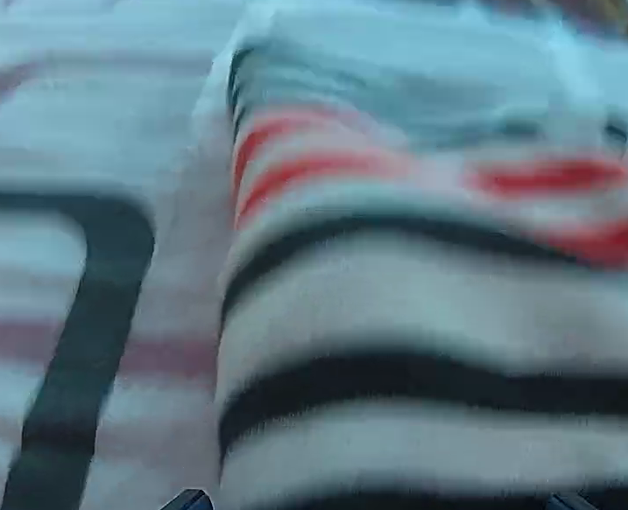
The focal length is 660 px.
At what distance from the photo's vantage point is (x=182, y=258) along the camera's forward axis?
0.670 ft

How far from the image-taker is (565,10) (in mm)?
1502

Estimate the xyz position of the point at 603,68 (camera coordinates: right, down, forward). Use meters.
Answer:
(0.181, -0.126, 0.379)

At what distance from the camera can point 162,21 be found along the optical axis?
1.125 ft

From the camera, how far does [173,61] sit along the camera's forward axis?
305 millimetres

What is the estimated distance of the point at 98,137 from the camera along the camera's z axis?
248 millimetres

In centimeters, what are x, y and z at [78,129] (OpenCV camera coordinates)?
(-9.6, -5.3, 25.1)

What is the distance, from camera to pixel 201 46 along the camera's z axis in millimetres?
319

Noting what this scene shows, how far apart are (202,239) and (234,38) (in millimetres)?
163

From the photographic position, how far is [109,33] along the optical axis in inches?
12.87

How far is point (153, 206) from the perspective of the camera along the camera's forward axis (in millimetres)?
219

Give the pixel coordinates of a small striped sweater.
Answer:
(468, 336)

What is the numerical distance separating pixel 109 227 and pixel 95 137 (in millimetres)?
56

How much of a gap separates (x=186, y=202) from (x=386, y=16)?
225 mm
